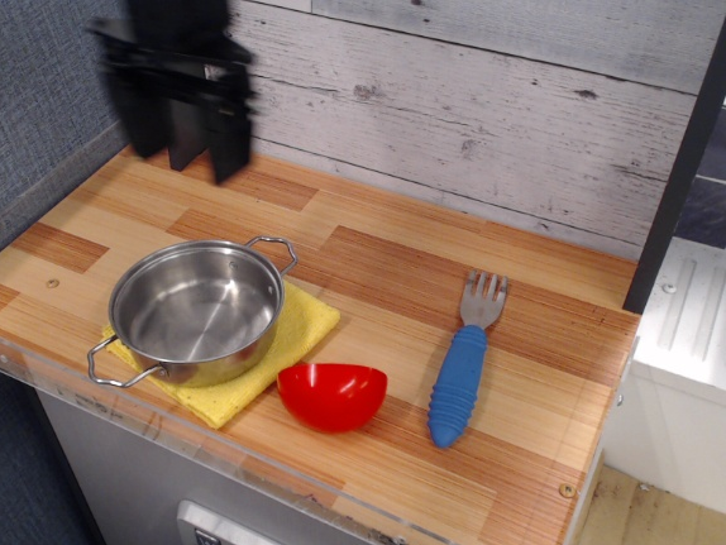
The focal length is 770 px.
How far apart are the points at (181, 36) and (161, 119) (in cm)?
7.1
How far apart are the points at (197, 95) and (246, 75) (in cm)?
3.4
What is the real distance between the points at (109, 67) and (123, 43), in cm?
1.9
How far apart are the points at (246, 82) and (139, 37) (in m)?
0.057
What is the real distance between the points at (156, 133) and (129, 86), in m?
0.034
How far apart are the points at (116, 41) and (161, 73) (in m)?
0.026
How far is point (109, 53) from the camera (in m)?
0.397
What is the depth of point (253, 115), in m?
0.360
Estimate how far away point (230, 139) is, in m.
0.367
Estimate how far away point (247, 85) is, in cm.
35.3
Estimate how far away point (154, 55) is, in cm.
36.0
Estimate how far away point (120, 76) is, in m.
0.387
